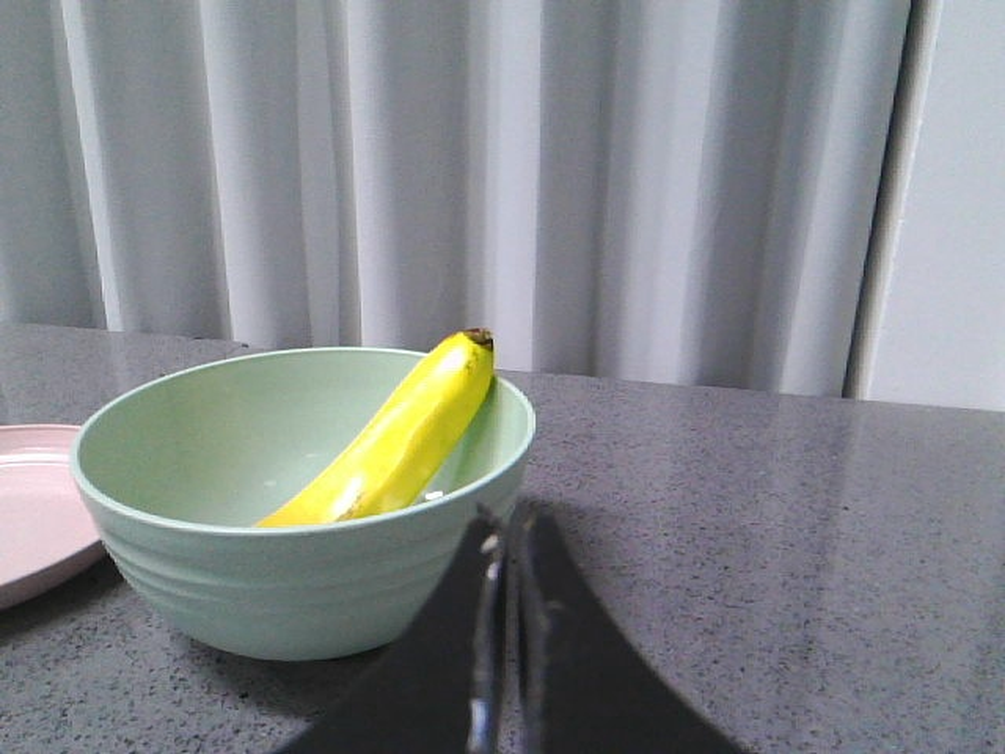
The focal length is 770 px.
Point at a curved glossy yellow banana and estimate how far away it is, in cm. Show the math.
Location: (393, 459)
Edges: (368, 423), (426, 481)
Apparent size = sqrt((426 - 368)^2 + (481 - 423)^2) = 82 px
Actual size: about 4.1 cm
Depth = focal length * actual size / apparent size = 770 * 4.1 / 82 = 38.5 cm
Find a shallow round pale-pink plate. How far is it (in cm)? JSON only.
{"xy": [51, 541], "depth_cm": 40.4}
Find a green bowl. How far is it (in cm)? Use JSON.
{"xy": [200, 451], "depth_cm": 39.7}
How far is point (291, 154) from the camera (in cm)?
72.1
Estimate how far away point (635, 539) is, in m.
0.431
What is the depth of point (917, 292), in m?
0.609
